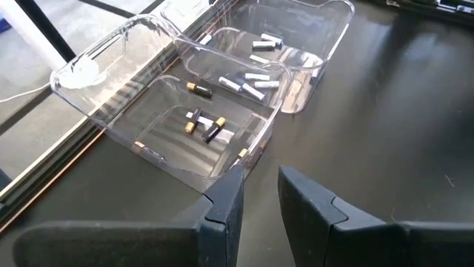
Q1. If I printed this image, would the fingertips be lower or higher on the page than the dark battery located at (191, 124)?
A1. lower

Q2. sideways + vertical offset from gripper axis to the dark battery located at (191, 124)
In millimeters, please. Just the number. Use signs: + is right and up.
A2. [-82, -52]

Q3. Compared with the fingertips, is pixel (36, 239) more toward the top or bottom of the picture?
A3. bottom

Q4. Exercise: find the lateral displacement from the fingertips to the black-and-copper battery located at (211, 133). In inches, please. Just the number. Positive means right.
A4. -2

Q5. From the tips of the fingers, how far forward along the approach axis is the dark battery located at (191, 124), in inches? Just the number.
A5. 10

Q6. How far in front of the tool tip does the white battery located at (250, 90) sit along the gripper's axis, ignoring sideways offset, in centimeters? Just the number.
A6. 29

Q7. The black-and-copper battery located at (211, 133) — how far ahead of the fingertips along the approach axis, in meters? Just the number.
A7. 0.24

